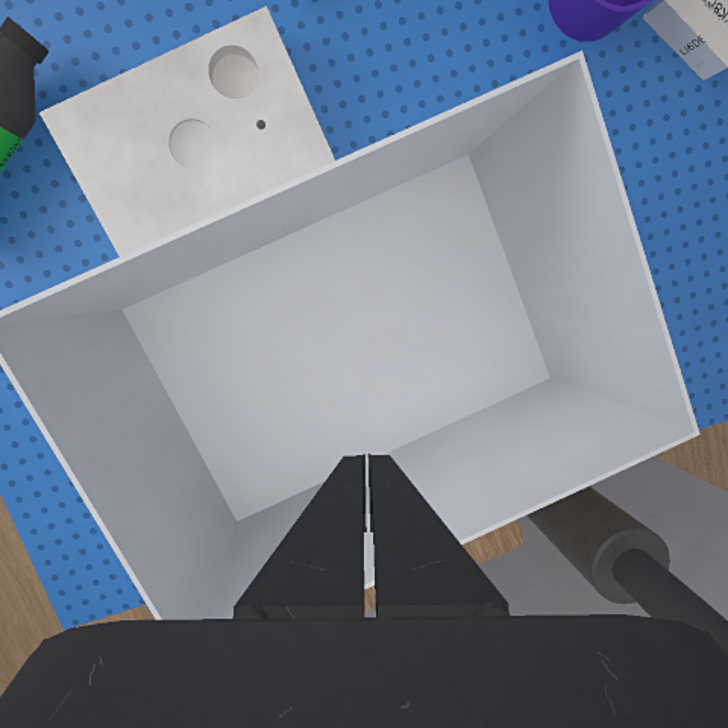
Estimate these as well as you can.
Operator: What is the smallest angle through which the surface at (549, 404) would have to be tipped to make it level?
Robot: 90°
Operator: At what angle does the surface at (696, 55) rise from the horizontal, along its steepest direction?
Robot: 90°
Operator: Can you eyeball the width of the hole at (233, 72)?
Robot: 3.9 cm
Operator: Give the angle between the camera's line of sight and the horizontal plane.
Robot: 79°
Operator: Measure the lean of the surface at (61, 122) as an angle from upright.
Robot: 90°
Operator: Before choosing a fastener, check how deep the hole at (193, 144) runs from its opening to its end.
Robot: 0.5 cm
